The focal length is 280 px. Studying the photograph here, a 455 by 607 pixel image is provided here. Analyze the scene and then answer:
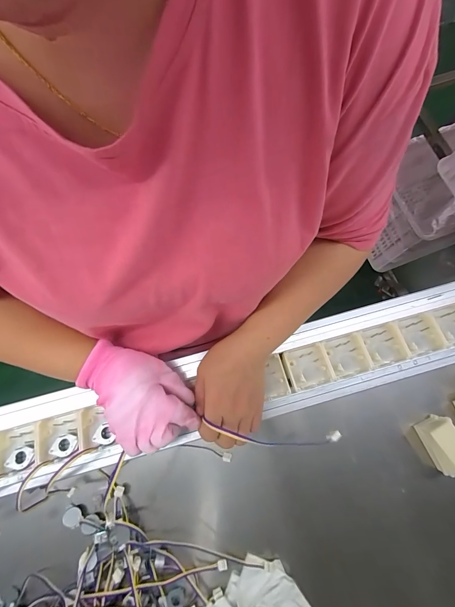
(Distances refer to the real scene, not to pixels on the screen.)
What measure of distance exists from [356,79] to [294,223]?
0.10 m

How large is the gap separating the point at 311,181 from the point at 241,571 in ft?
1.73

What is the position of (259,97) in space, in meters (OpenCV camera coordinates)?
(0.018, -0.117, 0.162)

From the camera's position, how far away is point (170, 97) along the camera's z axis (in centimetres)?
15.8

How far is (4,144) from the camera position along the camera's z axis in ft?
0.52

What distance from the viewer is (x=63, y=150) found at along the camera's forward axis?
16.7 cm

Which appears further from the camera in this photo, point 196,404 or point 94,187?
point 196,404

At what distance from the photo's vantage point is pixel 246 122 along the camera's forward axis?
16.8cm

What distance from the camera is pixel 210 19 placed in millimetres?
141

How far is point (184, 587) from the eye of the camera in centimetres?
41.5

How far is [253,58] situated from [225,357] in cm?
25.1

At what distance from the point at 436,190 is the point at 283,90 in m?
1.54

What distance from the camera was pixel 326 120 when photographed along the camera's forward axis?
0.562 feet

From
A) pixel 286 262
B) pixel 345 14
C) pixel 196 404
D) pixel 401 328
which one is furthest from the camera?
pixel 401 328

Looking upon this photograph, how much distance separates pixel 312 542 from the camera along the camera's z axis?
1539 mm

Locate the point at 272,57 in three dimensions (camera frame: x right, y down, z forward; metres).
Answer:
(0.024, -0.131, 0.152)

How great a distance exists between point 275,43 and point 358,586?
7.309 ft

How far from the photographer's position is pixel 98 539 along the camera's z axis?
1.334 feet

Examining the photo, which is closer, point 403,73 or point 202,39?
point 202,39

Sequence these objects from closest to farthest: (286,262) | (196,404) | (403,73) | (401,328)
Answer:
(403,73) < (286,262) < (196,404) < (401,328)

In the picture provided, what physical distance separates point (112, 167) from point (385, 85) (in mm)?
176

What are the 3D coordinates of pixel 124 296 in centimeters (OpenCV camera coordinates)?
(-8.6, -0.6, 23.7)

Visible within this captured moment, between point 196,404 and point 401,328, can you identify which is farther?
point 401,328
